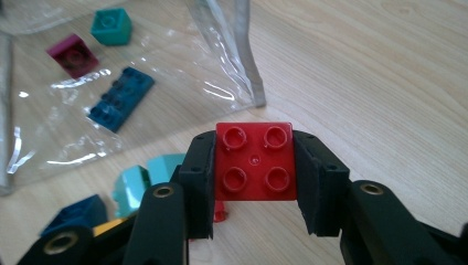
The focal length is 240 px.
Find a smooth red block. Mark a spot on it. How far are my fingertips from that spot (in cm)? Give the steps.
Where the fingertips would meet: pixel (252, 146), depth ≈ 11.2 cm
Smooth red block: pixel (254, 151), depth ≈ 10.0 cm
Forward = object depth - fingertip depth = 10.0 - 11.2 = -1.2 cm
Right of the fingertips ≈ 0.0 cm
Down from the fingertips ≈ 0.1 cm
Straight-line distance = √(forward² + right² + down²) = √((-1.2)² + 0.0² + 0.1²) = 1.2 cm
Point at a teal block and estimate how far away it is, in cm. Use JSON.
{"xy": [110, 29], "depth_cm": 25.0}
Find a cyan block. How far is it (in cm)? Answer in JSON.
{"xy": [131, 182], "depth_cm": 17.1}
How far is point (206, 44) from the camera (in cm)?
25.2
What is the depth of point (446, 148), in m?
0.189
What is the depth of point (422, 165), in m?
0.186
